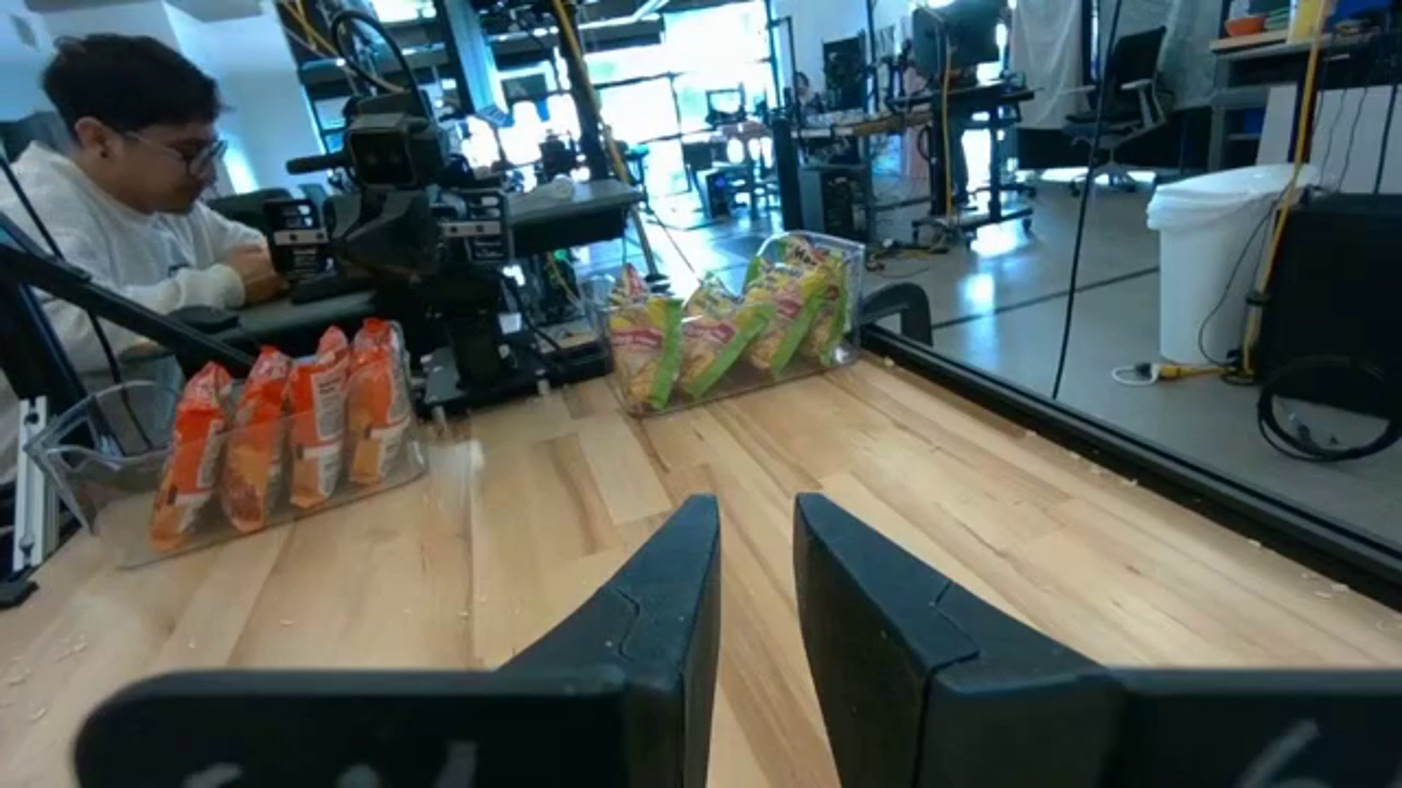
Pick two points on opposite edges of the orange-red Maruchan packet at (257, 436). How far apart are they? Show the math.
Physical span ≈ 15.3 cm
Edges: (242, 530), (272, 349)
Apparent span = √((272 − 242)² + (530 − 349)²) = 183 px
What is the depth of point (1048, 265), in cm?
407.6
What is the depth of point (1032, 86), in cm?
431.4
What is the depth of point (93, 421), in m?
0.578
